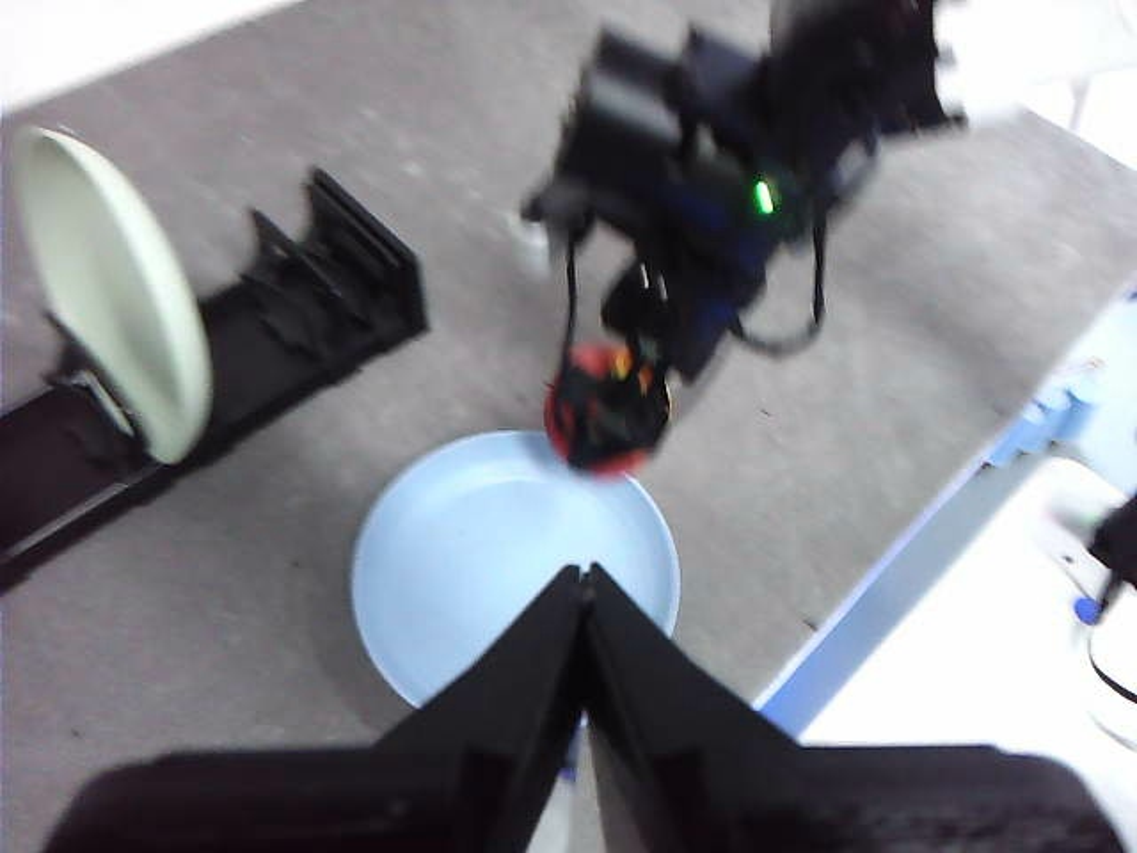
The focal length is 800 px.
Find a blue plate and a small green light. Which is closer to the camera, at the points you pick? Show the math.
Blue plate: pixel (487, 516), depth ~ 53.5 cm
Small green light: pixel (764, 196), depth ~ 36.2 cm
Depths: 36.2 < 53.5
Closer to the camera: small green light
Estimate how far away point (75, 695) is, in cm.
45.9
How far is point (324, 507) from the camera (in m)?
0.535
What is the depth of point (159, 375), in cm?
49.9
